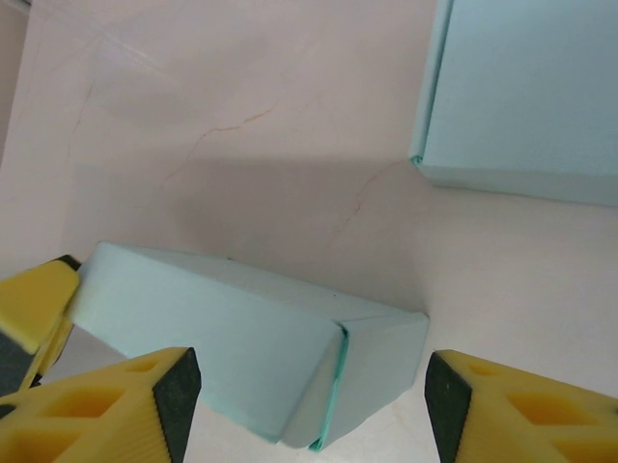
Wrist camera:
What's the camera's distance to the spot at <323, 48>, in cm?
26.6 cm
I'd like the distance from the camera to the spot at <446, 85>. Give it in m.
0.175 m
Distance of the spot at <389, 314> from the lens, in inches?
7.0 in
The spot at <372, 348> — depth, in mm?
141 mm
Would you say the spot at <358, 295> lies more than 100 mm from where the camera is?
yes
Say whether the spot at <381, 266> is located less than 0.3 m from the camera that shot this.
yes
